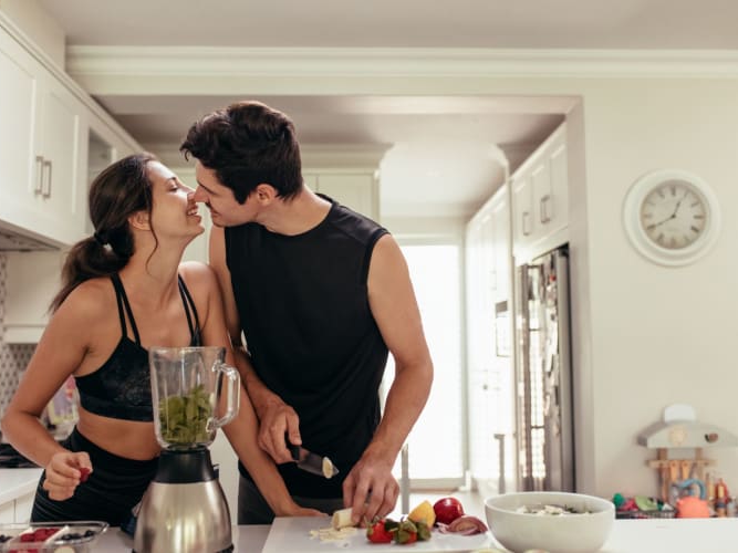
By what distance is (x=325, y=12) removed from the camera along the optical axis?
329 centimetres

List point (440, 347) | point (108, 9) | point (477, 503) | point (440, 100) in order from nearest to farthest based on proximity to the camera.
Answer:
1. point (108, 9)
2. point (440, 100)
3. point (477, 503)
4. point (440, 347)

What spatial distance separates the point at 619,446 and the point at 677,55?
1865mm

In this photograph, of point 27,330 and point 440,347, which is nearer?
point 27,330

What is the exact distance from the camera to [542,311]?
428cm

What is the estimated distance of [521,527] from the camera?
3.81 feet

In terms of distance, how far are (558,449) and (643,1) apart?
215 centimetres

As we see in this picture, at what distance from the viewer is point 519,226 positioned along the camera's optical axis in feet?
17.3

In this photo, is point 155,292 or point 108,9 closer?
point 155,292

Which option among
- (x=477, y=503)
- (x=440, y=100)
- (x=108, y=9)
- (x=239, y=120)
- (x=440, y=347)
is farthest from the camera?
(x=440, y=347)

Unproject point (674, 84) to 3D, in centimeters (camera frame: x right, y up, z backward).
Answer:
(147, 92, -377)

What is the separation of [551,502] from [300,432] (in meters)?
0.56

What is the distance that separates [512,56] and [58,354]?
9.44 ft

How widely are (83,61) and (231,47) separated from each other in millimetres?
694

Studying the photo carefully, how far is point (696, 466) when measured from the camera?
363 cm

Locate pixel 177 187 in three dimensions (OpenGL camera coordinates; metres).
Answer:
(-0.41, 0.19, -1.68)

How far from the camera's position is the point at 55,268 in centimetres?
350

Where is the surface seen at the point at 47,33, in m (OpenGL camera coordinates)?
(-1.34, 1.01, -3.30)

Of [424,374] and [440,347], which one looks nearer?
[424,374]

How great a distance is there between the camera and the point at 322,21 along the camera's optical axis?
3.39 m

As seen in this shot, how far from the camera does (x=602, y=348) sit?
367 cm

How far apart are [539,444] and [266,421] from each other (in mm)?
3124

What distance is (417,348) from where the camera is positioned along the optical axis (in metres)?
1.59
